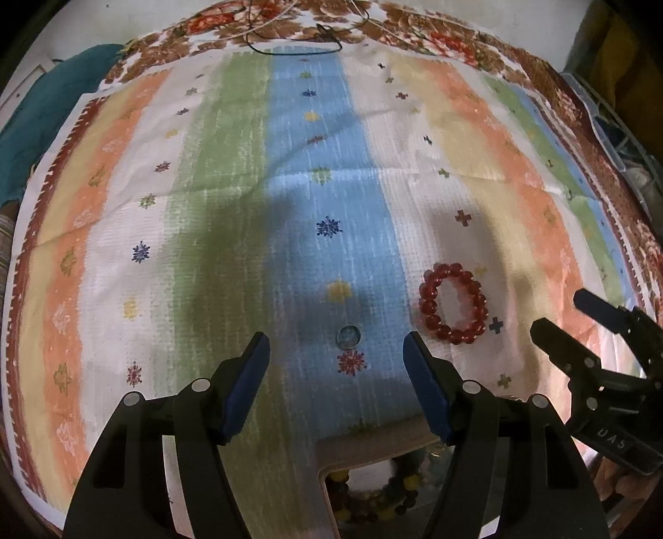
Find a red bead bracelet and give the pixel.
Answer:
[451,304]

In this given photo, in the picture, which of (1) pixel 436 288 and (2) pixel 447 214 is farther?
(2) pixel 447 214

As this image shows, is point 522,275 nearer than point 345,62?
Yes

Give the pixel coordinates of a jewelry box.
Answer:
(331, 452)

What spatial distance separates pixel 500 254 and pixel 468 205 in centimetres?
6.5

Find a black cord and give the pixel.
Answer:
[289,49]

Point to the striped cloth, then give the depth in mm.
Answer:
(232, 199), 226 mm

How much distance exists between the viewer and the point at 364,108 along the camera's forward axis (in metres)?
0.29

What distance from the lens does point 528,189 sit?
0.28m

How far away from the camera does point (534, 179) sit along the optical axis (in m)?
0.30

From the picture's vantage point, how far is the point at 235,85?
29.5 cm

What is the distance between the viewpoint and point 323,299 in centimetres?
20.3

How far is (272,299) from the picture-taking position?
197mm

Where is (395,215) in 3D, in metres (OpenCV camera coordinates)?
(0.057, -0.056, 0.234)

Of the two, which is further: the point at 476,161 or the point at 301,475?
the point at 476,161

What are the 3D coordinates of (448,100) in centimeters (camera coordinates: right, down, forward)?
(19.7, -30.3, 34.0)

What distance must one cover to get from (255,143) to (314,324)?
210 mm

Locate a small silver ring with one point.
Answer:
[348,336]

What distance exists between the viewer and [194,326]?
0.18 meters

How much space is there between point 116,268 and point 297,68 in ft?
1.31

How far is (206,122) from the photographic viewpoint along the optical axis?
0.854 feet

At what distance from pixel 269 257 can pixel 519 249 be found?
0.27m
